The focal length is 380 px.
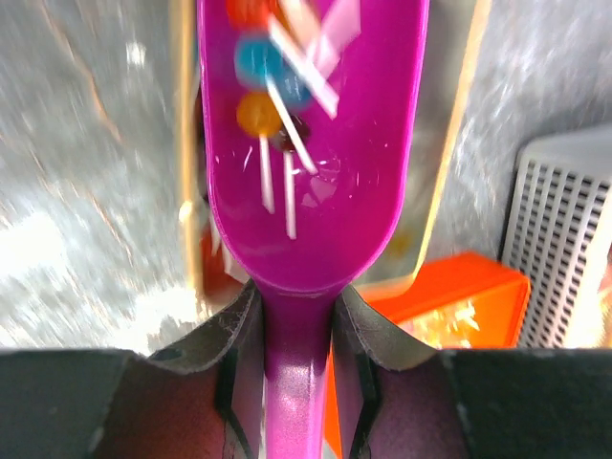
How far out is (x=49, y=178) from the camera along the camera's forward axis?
0.598ft

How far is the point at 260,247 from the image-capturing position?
11.7cm

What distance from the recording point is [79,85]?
0.176 metres

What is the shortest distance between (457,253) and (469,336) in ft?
0.344

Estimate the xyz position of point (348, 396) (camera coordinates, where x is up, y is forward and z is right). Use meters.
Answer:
(-0.036, 0.082, 0.010)

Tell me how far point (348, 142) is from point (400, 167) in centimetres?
1.8

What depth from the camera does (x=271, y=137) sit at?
0.380ft

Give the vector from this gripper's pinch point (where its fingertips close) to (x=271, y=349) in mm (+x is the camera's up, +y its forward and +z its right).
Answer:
(-19, -26, -9)

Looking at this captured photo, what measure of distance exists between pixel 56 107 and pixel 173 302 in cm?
12.6

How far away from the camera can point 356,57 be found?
110 mm

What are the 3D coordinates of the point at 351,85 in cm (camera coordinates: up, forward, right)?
(4.4, 11.3, 1.4)

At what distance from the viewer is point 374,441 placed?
0.065 m

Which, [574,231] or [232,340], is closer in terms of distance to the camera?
[232,340]

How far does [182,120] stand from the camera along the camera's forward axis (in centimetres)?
20.2

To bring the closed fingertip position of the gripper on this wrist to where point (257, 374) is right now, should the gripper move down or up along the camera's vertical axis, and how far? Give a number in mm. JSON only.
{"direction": "down", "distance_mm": 18}

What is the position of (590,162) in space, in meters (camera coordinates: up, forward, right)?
(0.053, 0.289, 0.224)

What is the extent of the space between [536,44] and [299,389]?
35.6cm

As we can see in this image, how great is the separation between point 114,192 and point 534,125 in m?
0.371

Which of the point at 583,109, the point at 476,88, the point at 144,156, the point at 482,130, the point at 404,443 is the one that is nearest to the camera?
the point at 404,443

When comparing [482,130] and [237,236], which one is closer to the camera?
[237,236]

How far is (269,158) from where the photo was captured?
0.387 feet

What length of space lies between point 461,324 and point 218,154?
0.364 meters

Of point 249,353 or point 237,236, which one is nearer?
point 249,353

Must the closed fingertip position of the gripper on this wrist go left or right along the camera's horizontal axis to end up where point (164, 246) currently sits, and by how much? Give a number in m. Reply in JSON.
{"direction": "left", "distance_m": 0.081}

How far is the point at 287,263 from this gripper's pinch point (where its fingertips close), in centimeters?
3.4

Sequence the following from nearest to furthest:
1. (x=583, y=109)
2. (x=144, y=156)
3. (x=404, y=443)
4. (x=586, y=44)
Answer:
(x=404, y=443)
(x=144, y=156)
(x=586, y=44)
(x=583, y=109)

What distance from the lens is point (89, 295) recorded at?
0.691 feet
